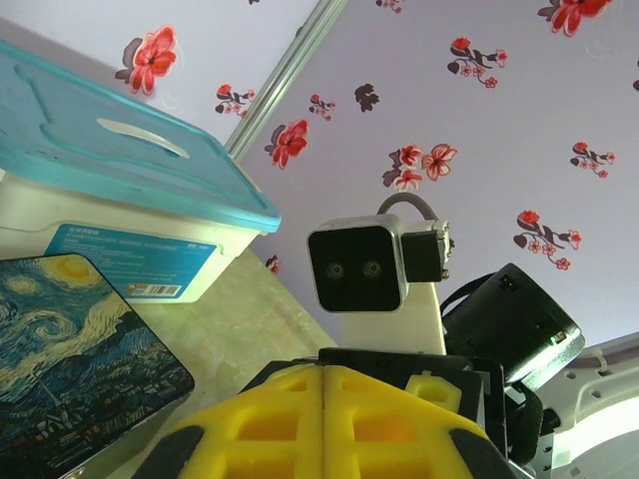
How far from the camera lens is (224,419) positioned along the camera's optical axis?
0.218ft

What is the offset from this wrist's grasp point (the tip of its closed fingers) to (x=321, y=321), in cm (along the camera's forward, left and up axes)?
(73.5, -0.4, -14.5)

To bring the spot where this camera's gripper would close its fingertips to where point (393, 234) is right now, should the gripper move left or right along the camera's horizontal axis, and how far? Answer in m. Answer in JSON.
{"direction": "right", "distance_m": 0.031}

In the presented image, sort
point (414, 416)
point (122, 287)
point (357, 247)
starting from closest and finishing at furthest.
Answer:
1. point (414, 416)
2. point (357, 247)
3. point (122, 287)

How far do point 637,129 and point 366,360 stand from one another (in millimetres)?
681

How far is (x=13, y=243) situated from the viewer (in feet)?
1.091

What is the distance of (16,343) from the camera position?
268mm

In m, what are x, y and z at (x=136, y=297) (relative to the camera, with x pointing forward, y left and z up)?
(0.476, 0.223, -0.071)

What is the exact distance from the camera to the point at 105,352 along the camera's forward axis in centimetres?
30.7

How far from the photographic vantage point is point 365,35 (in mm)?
794

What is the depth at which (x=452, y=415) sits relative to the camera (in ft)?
0.221

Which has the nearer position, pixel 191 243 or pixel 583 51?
pixel 191 243

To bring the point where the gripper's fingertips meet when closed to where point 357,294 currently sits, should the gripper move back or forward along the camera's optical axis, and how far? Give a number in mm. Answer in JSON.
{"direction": "forward", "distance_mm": 87}

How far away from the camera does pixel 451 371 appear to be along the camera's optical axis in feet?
0.496

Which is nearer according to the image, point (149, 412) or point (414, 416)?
point (414, 416)

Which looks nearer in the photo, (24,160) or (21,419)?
(21,419)

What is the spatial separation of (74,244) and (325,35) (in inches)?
26.94

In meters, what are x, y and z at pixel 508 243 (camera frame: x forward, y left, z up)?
(0.683, -0.331, -0.008)

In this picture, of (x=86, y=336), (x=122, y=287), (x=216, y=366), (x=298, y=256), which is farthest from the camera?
(x=298, y=256)

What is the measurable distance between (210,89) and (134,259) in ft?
1.494

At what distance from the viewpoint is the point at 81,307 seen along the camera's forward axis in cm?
32.6

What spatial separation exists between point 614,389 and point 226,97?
2.529 feet

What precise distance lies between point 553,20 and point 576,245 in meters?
0.381

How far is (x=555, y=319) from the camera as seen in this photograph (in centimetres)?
21.2

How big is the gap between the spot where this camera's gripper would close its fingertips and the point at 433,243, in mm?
90

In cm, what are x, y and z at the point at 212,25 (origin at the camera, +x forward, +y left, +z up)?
(67.0, 18.5, 36.8)

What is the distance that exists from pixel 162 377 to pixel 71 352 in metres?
0.070
